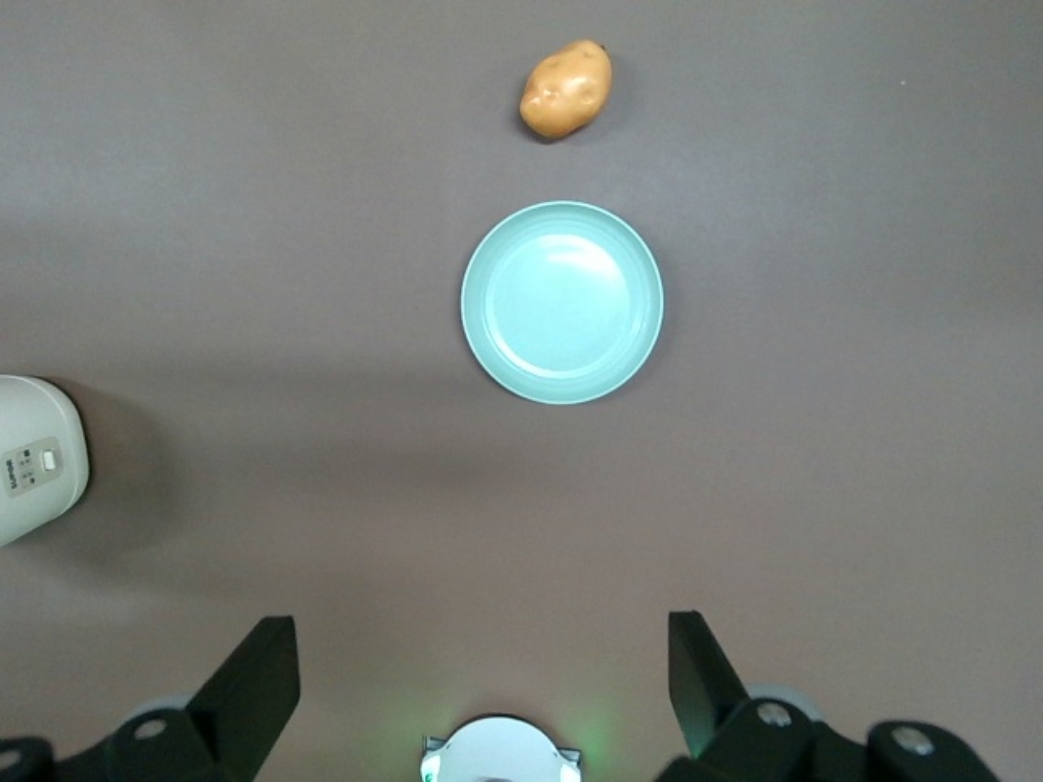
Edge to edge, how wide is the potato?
Just about 8.9 cm.
